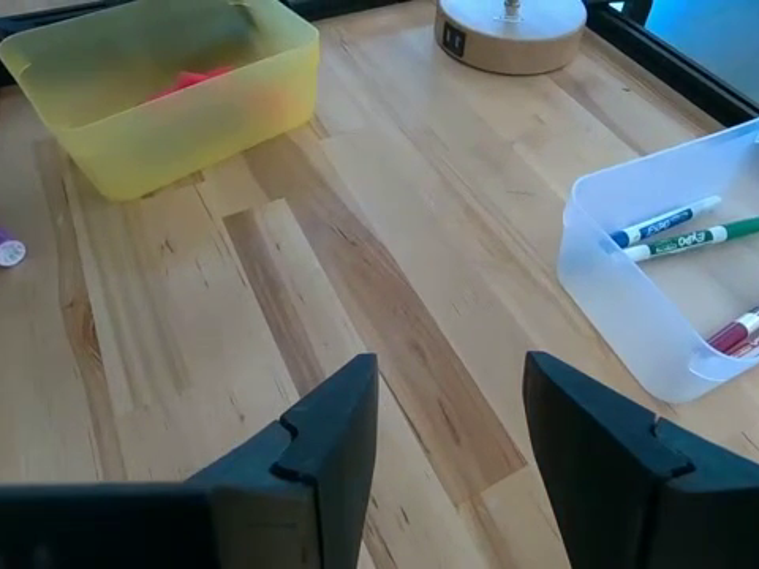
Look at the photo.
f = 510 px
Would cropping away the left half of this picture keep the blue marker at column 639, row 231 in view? Yes
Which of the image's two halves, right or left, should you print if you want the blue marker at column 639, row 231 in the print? Right
